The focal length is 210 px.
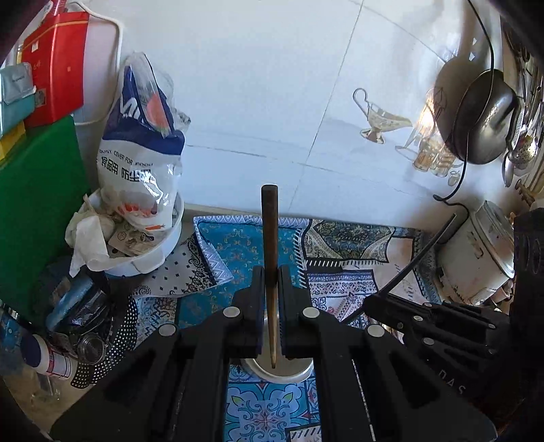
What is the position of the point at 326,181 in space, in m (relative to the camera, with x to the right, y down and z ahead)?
(0.100, -0.070, 0.373)

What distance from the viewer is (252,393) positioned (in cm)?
21.9

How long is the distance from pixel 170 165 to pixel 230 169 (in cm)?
13.2

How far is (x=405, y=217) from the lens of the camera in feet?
1.469

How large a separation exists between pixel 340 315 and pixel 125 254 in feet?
1.240

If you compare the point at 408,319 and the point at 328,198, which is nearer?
the point at 408,319

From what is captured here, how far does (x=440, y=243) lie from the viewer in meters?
0.510

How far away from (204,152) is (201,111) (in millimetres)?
70

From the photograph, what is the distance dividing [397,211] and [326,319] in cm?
45.9

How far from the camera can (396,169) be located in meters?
0.354

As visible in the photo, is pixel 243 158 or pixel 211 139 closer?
pixel 211 139

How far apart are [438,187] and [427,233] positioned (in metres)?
0.170

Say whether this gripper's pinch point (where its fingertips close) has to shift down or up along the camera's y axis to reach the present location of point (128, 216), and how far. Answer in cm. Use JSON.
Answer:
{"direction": "up", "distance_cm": 3.9}

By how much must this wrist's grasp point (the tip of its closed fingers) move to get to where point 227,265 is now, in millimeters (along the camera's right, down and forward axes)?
(-81, 50, 240)

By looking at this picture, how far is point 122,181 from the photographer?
20.8cm

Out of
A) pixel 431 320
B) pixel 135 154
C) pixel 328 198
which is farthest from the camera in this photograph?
pixel 328 198

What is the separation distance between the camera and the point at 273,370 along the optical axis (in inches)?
7.34

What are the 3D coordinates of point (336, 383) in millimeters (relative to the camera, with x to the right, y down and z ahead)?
(18, 47, 44)

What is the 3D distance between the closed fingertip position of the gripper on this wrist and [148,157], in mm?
187

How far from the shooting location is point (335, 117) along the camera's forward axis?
0.287 metres

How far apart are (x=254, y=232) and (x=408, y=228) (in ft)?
1.335

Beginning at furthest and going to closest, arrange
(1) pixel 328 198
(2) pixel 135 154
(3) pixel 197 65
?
(1) pixel 328 198
(3) pixel 197 65
(2) pixel 135 154

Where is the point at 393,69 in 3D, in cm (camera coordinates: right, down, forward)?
(18.6, -23.0, 22.0)

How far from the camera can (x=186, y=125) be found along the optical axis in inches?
8.50

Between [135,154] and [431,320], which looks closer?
[431,320]

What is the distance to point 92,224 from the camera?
7.98 inches

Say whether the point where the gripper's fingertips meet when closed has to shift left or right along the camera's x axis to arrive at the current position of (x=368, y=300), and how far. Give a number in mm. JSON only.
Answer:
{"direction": "right", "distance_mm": 72}
